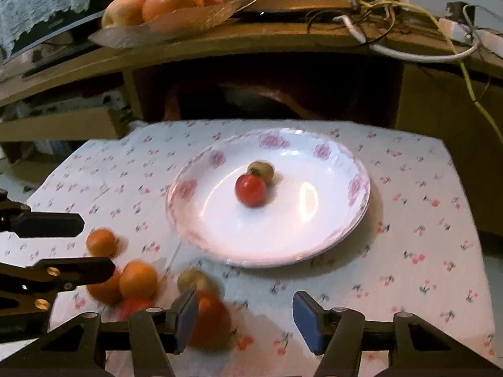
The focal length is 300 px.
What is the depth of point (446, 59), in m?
0.242
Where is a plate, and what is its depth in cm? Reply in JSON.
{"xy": [318, 195], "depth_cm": 27.4}
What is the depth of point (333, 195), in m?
0.268
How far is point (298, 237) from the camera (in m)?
0.246
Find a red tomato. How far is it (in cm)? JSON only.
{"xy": [249, 187], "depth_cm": 26.7}
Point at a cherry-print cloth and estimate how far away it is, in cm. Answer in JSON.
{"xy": [414, 254], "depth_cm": 21.9}
